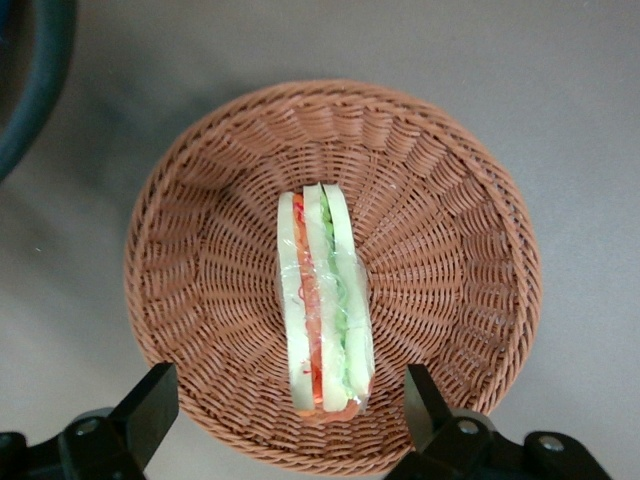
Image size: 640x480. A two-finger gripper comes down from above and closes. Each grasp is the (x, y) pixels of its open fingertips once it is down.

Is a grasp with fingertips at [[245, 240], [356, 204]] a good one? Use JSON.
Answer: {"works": false, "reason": "slips"}

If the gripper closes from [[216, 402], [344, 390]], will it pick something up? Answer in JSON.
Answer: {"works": false, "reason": "finger_hits_object"}

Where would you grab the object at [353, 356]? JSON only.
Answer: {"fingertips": [[268, 352], [392, 313]]}

